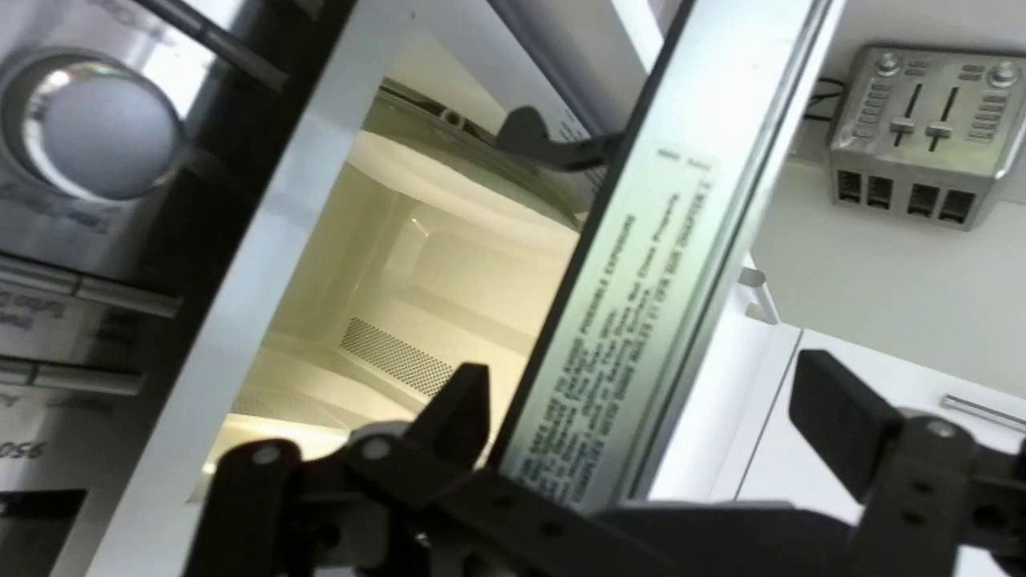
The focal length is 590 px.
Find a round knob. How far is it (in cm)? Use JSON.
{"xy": [94, 133], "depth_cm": 11.3}
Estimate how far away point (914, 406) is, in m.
0.74
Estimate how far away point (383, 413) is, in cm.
50.2
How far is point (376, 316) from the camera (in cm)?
57.5
